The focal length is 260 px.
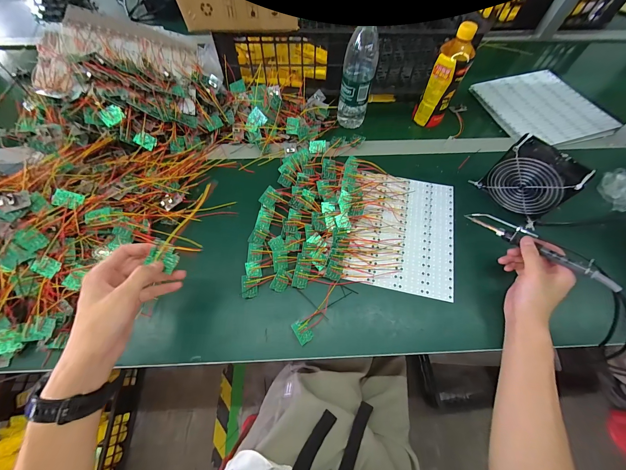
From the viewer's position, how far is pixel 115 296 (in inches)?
11.30

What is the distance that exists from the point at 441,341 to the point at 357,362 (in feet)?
0.634

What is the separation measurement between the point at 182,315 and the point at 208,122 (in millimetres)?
393

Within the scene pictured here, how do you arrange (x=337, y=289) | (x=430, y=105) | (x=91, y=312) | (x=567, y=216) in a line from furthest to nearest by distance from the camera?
(x=430, y=105) > (x=567, y=216) > (x=337, y=289) > (x=91, y=312)

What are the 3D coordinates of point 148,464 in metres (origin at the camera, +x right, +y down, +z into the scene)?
(-0.570, 0.794, 0.916)

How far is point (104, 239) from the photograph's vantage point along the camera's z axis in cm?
44.4

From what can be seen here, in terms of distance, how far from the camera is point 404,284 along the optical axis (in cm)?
45.2

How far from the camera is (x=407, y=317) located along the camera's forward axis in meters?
0.433

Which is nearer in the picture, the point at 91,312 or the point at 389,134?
the point at 91,312

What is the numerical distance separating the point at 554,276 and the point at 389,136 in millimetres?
547

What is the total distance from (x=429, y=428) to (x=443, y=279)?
854 mm

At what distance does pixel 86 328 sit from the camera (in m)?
0.277

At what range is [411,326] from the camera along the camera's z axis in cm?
42.8

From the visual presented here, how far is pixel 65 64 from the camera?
1.568 feet

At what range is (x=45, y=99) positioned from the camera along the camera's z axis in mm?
439

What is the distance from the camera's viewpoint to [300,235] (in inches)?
18.79

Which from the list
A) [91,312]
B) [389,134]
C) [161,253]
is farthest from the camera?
[389,134]

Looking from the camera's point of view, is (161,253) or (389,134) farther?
(389,134)

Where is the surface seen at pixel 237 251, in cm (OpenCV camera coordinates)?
(-14.6, 3.2, 51.2)

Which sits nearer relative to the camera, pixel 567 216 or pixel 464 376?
pixel 567 216

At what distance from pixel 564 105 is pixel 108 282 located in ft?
3.251

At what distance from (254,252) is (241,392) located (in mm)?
813

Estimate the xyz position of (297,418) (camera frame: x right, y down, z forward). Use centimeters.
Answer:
(-2.5, 30.2, 43.6)
